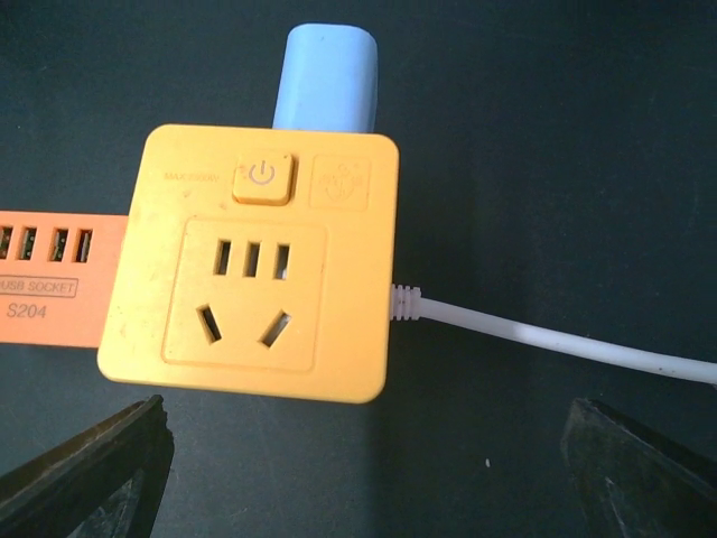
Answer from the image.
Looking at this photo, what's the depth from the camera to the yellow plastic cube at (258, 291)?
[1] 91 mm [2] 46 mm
[1] 91 mm

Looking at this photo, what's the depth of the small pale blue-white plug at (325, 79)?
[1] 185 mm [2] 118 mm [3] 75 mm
[2] 118 mm

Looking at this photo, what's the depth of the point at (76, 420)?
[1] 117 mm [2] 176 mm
[2] 176 mm

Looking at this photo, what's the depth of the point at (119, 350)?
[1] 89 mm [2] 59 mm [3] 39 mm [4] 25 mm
[1] 89 mm

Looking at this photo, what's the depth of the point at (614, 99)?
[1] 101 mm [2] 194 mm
[2] 194 mm

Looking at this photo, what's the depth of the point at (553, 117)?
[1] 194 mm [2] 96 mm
[1] 194 mm

